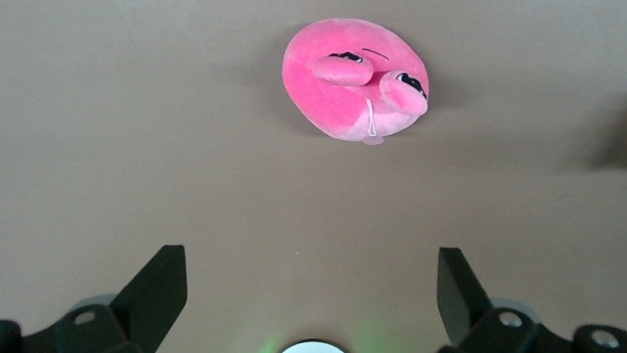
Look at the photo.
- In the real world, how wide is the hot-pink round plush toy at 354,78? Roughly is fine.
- Something like 18 cm.
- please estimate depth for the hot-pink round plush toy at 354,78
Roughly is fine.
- Maybe 43 cm.
